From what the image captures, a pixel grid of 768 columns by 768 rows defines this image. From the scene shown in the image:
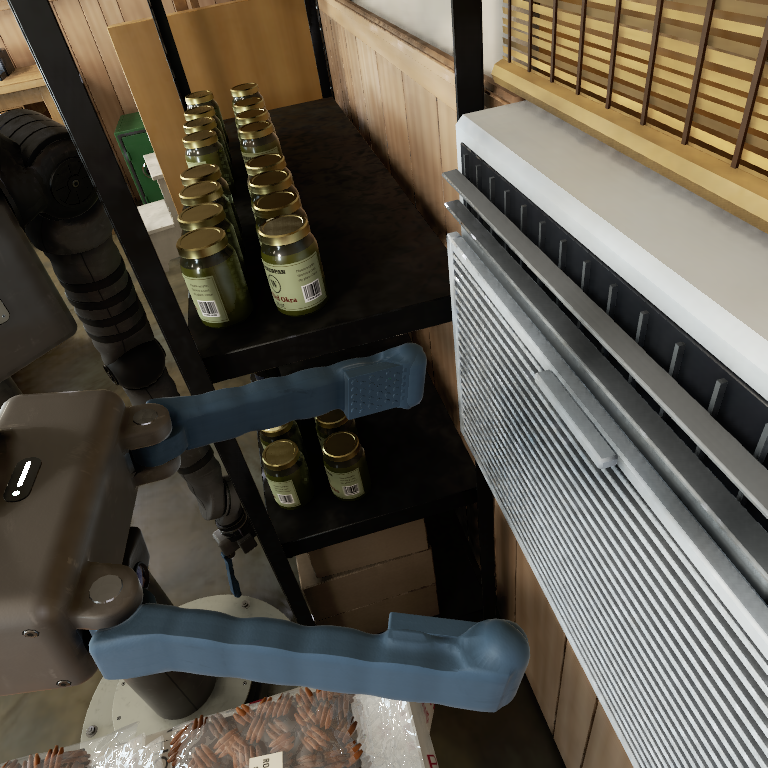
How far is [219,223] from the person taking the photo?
84.4 cm

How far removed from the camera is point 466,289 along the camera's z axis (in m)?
0.643

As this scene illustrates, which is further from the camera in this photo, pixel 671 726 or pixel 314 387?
pixel 671 726

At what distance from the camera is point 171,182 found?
1.928m

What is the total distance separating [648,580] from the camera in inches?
15.55

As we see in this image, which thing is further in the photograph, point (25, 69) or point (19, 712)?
point (25, 69)

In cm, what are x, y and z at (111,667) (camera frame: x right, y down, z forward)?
(-7.8, 8.1, 16.9)

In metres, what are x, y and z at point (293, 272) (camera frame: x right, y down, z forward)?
(-0.120, -0.148, 0.782)

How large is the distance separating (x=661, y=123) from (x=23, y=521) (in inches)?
18.49

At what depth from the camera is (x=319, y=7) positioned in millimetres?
1656

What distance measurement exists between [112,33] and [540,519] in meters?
1.792

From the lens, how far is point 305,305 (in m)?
0.817

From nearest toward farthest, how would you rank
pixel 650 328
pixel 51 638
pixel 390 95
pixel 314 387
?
pixel 51 638 → pixel 314 387 → pixel 650 328 → pixel 390 95

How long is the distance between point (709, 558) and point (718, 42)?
28.7cm

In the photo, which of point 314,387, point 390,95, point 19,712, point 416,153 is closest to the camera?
point 314,387

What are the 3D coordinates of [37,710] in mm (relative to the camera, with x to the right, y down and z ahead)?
(-857, 808, 1454)

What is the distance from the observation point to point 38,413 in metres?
0.217

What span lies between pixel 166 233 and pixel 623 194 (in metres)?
3.031

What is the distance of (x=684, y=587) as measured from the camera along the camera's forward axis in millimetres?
357

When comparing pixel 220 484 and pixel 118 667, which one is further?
pixel 220 484

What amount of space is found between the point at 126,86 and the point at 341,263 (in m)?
3.504

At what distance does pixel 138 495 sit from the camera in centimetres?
195.7

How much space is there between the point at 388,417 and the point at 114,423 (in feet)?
3.494
